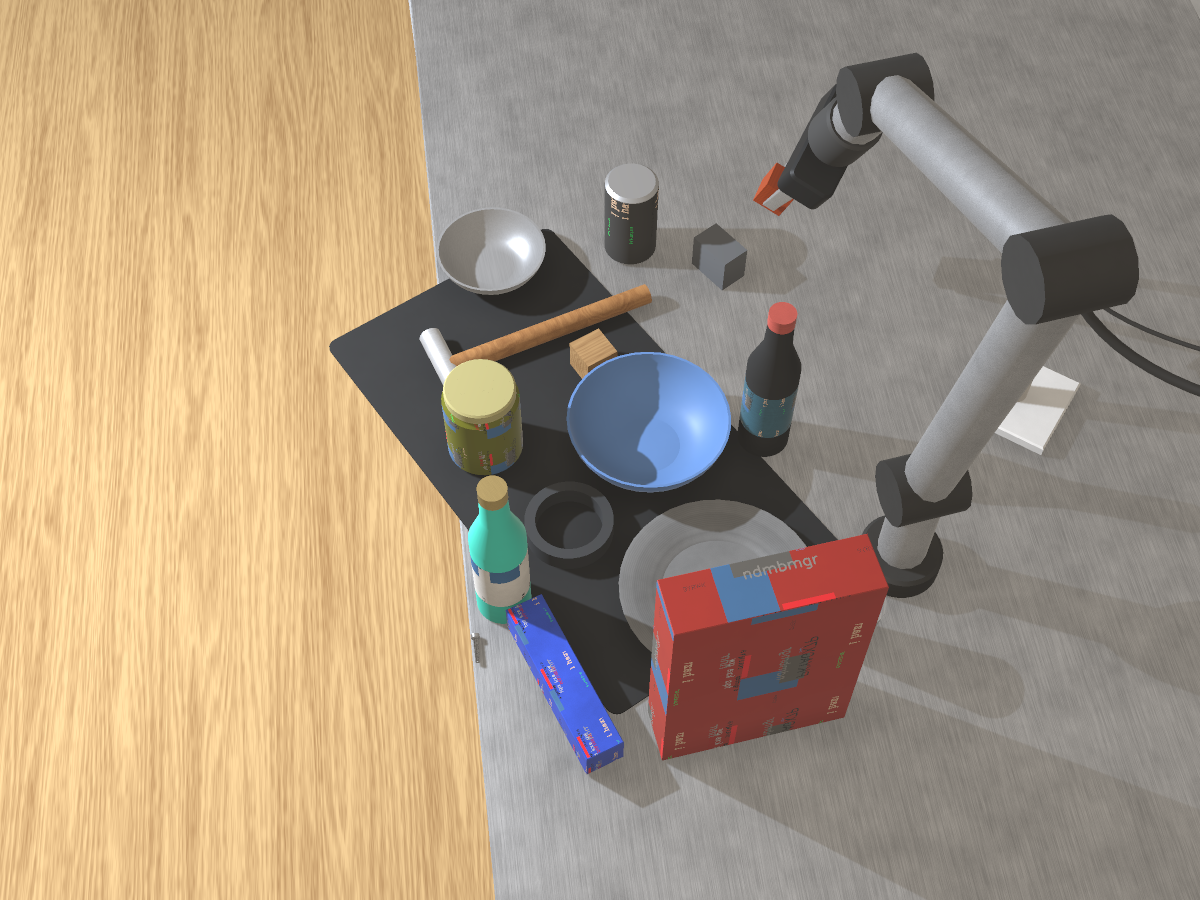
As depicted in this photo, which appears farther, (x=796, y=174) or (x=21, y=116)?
(x=21, y=116)

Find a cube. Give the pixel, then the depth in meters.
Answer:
(590, 352), 1.794 meters

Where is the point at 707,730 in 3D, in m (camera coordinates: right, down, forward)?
(0.108, 0.282, 1.521)

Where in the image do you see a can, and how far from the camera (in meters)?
[631, 213], 1.838 meters

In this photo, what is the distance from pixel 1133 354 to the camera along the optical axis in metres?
1.641

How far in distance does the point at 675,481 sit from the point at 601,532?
110 mm

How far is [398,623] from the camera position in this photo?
2.573m

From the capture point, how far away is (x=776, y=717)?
1538 millimetres

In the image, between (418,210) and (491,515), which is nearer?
(491,515)

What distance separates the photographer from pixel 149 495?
106.78 inches

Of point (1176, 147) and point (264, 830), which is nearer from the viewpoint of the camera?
point (1176, 147)

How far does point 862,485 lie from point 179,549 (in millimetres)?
1387

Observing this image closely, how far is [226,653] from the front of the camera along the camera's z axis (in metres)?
2.542

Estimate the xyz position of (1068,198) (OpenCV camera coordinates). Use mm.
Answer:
(616, -331, 1988)

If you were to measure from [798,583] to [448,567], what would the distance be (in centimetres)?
136.4

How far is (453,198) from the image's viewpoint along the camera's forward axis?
1986 millimetres

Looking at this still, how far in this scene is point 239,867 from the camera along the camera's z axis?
2.343 meters

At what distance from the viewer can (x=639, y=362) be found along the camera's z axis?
1.778 meters

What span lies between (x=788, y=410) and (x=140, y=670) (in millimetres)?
1347
